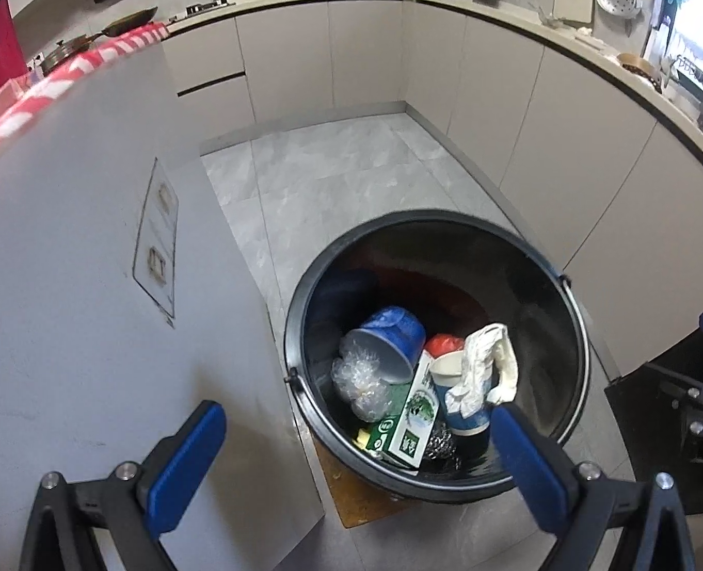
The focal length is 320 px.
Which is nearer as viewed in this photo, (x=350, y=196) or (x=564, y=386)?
(x=564, y=386)

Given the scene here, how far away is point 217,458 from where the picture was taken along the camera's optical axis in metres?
0.253

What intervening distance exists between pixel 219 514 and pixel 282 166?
1456mm

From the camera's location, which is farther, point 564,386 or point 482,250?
point 482,250

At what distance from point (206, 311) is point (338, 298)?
0.200 metres

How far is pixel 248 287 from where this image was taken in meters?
0.750

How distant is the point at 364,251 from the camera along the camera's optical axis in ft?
0.918

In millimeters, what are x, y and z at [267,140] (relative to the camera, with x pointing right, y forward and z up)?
(-461, 1578, 811)

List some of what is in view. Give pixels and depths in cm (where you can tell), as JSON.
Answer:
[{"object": "blue bowl", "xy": [390, 341], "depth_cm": 30.9}, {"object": "crumpled white tissue", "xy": [485, 369], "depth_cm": 28.2}, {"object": "metal scourer", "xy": [439, 444], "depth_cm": 30.9}, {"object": "blue-and-white paper cup", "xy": [470, 424]}, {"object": "black bucket", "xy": [313, 292], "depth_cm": 23.9}, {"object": "green-and-white carton", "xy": [413, 415], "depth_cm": 31.3}]

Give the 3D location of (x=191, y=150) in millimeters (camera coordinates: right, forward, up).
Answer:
(-281, 472, 244)

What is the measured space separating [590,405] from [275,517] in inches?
39.90

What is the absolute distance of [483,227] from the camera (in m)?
0.271

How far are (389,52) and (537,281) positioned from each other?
1.686 meters

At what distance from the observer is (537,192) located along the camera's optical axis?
971 millimetres

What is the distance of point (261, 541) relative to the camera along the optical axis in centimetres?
24.8

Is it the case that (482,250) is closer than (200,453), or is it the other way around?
(200,453)

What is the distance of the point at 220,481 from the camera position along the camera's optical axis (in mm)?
237

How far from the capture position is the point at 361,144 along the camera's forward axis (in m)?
1.514
